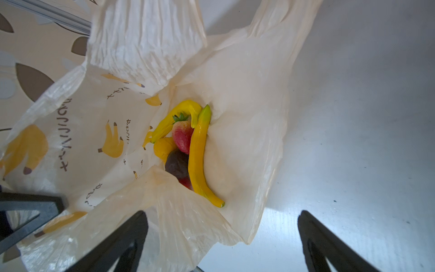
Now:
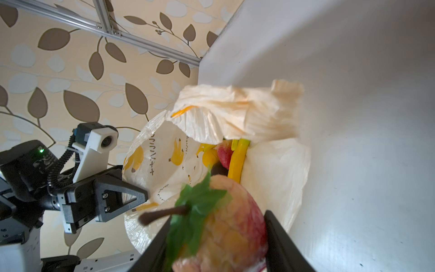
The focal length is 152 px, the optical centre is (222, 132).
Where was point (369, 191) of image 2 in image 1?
[333, 132]
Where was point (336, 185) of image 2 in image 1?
[304, 136]
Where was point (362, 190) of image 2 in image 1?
[327, 133]
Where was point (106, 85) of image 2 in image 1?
out of view
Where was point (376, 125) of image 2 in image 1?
[332, 72]
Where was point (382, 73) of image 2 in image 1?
[333, 25]
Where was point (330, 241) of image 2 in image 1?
[304, 191]
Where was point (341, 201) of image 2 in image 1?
[310, 149]
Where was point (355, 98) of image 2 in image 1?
[312, 52]
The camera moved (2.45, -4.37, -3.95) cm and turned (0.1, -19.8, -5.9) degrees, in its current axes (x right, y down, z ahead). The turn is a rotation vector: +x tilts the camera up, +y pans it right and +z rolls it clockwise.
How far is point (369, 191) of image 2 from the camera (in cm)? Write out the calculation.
Same point in image 1: (333, 132)
Lens distortion: small
With the camera's turn undone = (333, 132) rotated by (-0.1, 19.8, 5.9) degrees = (446, 152)
Disparity in x = 446 - 369 = 77 px
Pixels from centre = 446 - 222 = 224 px
Depth = (focal length * move right - pixels from centre * move ahead) / disparity = (152 * 2.45 - 224 * (-3.95)) / 77 = (372.4 - (-884.8)) / 77 = 1257.2 / 77 = 16.3 cm
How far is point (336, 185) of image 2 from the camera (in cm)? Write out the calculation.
Same point in image 1: (304, 136)
Lens distortion: small
With the camera's turn undone = (304, 136) rotated by (-0.1, 19.8, 5.9) degrees = (390, 152)
Disparity in x = 390 - 336 = 54 px
Pixels from centre = 390 - 222 = 168 px
Depth = (focal length * move right - pixels from centre * move ahead) / disparity = (152 * 2.45 - 168 * (-3.95)) / 54 = (372.4 - (-663.6)) / 54 = 1036 / 54 = 19.2 cm
